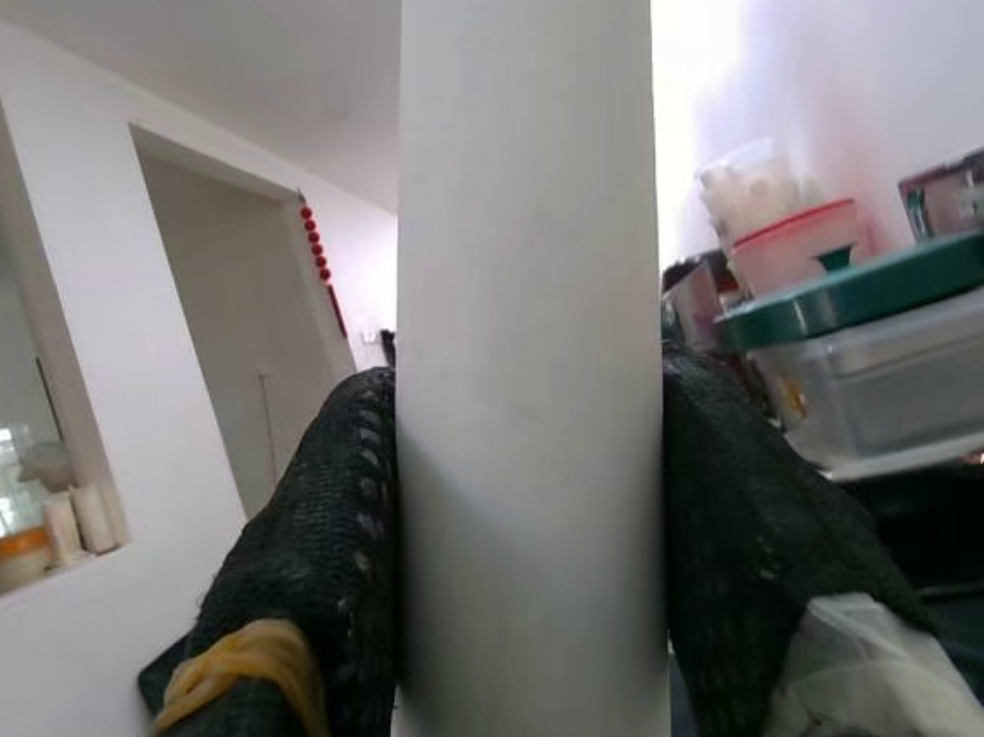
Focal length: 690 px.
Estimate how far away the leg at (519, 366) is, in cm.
7.7
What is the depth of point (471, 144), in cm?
7.3
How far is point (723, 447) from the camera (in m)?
0.067
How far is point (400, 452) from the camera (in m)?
0.078
